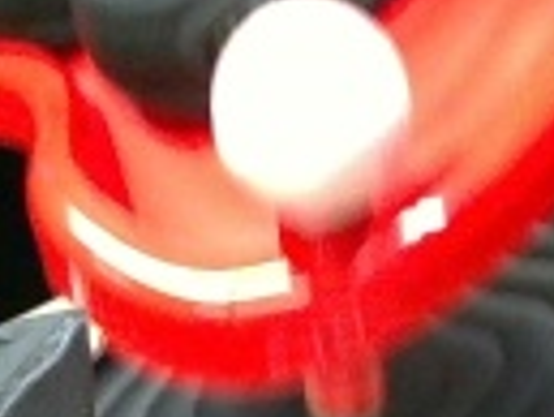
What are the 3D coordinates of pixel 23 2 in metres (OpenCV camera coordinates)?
(-0.063, -0.051, 0.246)

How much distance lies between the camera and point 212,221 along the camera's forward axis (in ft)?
0.60

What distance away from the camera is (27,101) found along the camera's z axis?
23.8 centimetres

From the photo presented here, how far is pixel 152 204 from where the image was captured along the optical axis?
191 mm

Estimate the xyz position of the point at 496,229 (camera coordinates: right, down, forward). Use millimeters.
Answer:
(37, 4, 156)

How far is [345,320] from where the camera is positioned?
154 mm

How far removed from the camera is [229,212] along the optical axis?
183mm

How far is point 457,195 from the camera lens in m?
0.15

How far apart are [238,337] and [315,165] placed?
41mm

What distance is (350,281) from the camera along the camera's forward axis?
0.15 metres

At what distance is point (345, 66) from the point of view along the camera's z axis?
5.23 inches

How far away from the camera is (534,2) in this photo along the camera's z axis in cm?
17.9

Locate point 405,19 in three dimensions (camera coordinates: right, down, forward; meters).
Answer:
(0.028, -0.039, 0.198)
